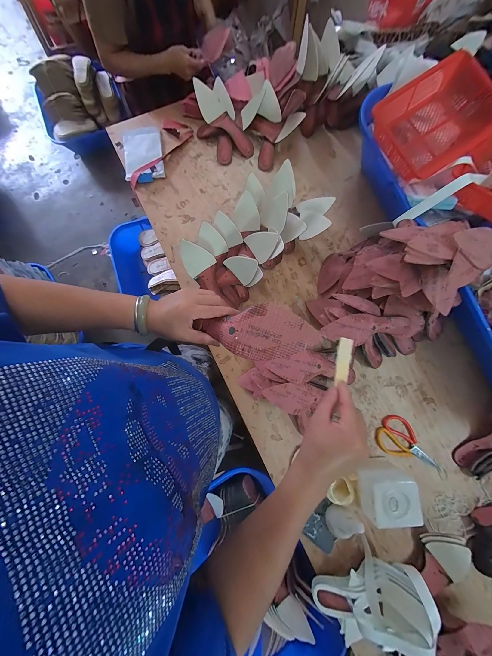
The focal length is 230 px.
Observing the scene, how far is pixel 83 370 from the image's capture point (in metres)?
0.20

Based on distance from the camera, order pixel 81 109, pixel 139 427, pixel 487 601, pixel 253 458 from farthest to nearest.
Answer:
pixel 81 109
pixel 253 458
pixel 487 601
pixel 139 427

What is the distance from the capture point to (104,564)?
14.9 cm

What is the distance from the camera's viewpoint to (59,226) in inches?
65.66

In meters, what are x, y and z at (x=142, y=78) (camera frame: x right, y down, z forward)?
(-0.379, -0.917, 0.831)

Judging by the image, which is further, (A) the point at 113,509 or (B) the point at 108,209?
(B) the point at 108,209

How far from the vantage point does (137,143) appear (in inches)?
31.89

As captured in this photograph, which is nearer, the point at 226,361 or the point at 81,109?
the point at 226,361

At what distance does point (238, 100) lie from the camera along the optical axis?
831 millimetres

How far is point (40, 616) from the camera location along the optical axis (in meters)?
0.12

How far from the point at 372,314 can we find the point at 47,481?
64.2 cm

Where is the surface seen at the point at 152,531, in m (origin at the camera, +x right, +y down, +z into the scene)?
(-0.072, 0.157, 0.173)

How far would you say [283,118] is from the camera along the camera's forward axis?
774 millimetres

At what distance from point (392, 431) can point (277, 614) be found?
2.208 ft

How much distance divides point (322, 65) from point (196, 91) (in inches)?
16.74

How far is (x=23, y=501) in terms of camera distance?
0.456ft

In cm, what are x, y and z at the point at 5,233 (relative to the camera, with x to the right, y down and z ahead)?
(-174.8, -68.9, 164.1)

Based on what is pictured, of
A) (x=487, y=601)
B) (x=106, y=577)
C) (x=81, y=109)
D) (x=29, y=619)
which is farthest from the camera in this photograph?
(x=81, y=109)

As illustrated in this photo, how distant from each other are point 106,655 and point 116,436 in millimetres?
122

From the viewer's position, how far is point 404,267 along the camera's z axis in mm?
553

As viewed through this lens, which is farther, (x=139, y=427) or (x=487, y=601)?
(x=487, y=601)

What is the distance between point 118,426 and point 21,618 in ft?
0.34

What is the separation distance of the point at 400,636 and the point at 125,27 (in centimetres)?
194.2
